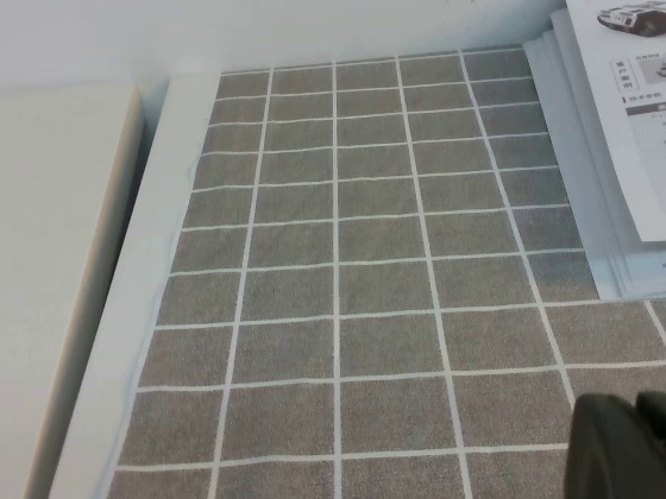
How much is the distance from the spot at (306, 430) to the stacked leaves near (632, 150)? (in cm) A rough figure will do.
24 cm
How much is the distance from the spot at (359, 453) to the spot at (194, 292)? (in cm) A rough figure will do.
14 cm
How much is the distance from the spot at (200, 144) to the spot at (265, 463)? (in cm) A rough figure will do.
28 cm
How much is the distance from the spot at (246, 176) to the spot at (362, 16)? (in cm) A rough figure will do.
19 cm
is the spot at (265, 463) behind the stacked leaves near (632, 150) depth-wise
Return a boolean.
False
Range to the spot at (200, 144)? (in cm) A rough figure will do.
51 cm
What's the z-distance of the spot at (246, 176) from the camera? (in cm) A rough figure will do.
48 cm
